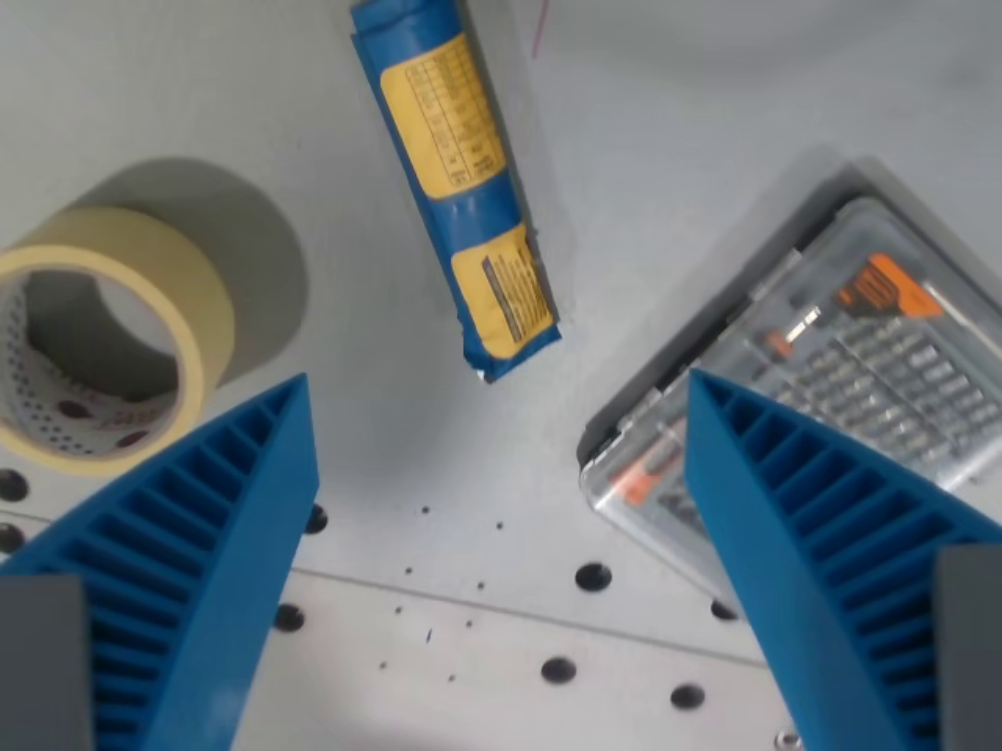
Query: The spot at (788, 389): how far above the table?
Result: About 0.7 inches
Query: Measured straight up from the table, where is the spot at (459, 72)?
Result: About 1.1 inches
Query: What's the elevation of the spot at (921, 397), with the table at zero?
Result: About 0.8 inches
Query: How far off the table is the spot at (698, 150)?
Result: About 0.0 inches
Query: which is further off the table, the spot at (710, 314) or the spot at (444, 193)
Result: The spot at (444, 193)
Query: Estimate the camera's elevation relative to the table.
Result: About 14.8 inches
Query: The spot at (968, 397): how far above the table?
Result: About 0.8 inches
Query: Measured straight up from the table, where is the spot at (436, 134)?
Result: About 1.2 inches
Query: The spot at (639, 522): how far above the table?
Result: About 0.8 inches
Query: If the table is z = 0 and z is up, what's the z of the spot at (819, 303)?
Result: About 0.7 inches
